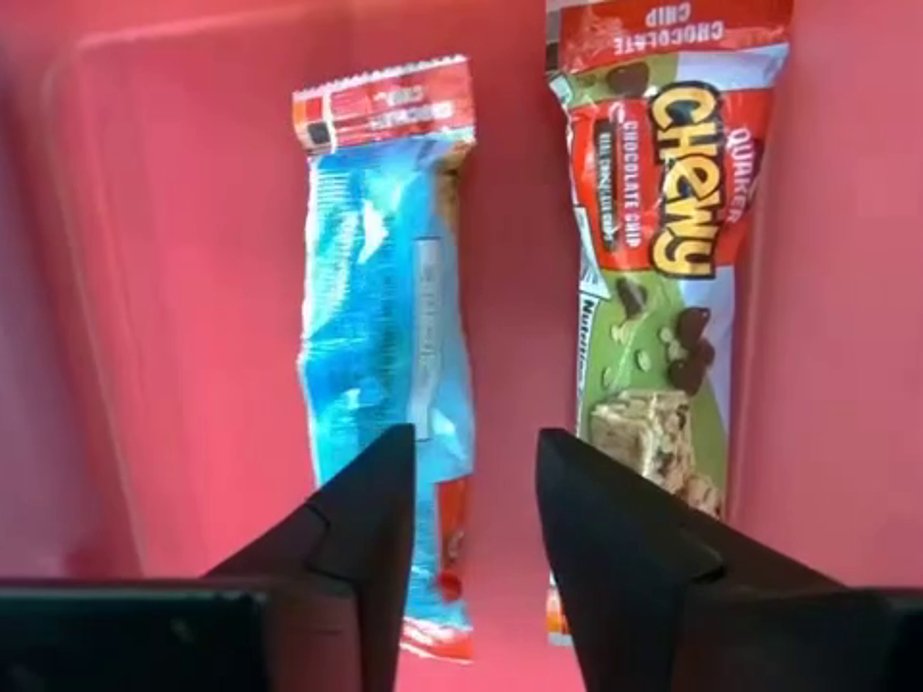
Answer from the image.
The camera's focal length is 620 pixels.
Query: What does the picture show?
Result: Two wrapped Quaker Chewy chocolate chip bars lie side by side on a pinkish-red surface, with a dark gripper in front of them.
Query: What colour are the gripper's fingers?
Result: Black.
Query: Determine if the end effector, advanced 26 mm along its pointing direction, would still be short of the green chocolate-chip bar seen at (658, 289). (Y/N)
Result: N
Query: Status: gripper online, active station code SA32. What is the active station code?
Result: The active station code is SA32.
